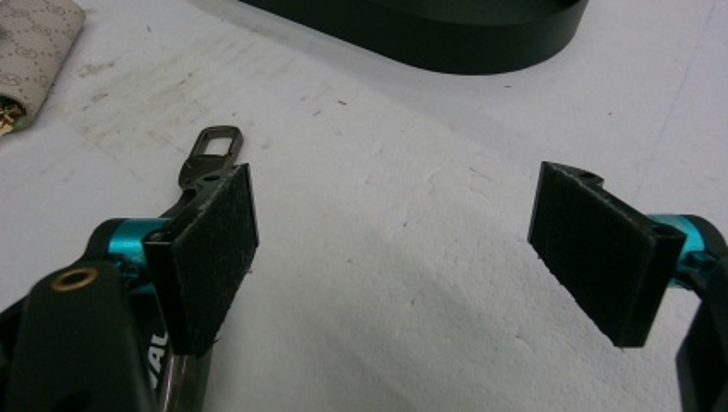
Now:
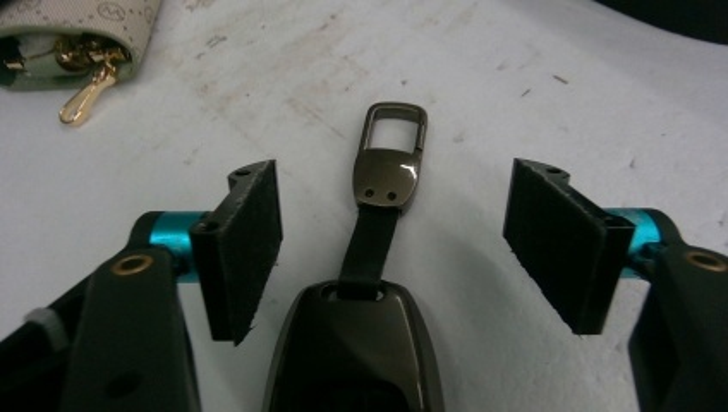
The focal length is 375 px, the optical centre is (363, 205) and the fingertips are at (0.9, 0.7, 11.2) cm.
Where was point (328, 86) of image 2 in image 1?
[179, 121]
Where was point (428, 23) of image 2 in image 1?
[257, 74]
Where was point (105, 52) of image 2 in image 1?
[4, 108]
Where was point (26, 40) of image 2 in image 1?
out of view
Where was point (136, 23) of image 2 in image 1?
[31, 86]
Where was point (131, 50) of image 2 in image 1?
[25, 106]
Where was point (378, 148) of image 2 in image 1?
[203, 155]
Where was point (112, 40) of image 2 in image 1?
[10, 99]
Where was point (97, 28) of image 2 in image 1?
out of view
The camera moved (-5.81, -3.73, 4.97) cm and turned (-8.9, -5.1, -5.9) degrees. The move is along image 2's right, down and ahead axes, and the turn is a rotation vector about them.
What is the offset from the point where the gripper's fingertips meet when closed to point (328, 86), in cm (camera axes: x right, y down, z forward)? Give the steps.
Same point in image 1: (179, 121)
Lens distortion: small
Corrected for the turn = (179, 121) rotated by (8.9, 5.1, 5.9) degrees = (223, 44)
Shift in x = 223 - 328 = -105 px
Pixels from centre = 223 - 363 = -140 px
Depth = (focal length * move right - pixels from centre * move ahead) / shift = (375 * (-5.81) - (-140) * 4.97) / (-105) = (-2178.75 - (-695.8)) / (-105) = -1482.95 / (-105) = 14.1 cm
Right of the camera = (x - centre x) * depth / focal length = (328 - 363) * 14.1 / 375 = -1.3 cm
Down from the camera = (y - centre y) * depth / focal length = (86 - 205) * 14.1 / 375 = -4.5 cm
Offset = (right, down, depth) - fingertips = (-1.3, -4.5, 14.1) - (0.9, 0.7, 11.2) = (-2.2, -5.2, 2.9) cm
Between the fingers? no
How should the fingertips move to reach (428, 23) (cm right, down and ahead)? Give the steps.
Same point in image 1: (257, 74)
Lens distortion: small
Corrected for the turn = (257, 74) rotated by (8.9, 5.1, 5.9) degrees = (304, -1)
Shift in x = 304 - 428 = -124 px
Pixels from centre = 304 - 363 = -59 px
Depth = (focal length * move right - pixels from centre * move ahead) / shift = (375 * (-5.81) - (-59) * 4.97) / (-124) = (-2178.75 - (-293.23)) / (-124) = -1885.52 / (-124) = 15.2 cm
Right of the camera = (x - centre x) * depth / focal length = (428 - 363) * 15.2 / 375 = 2.6 cm
Down from the camera = (y - centre y) * depth / focal length = (23 - 205) * 15.2 / 375 = -7.4 cm
Offset = (right, down, depth) - fingertips = (2.6, -7.4, 15.2) - (0.9, 0.7, 11.2) = (1.7, -8.1, 4.0) cm
Between the fingers? no
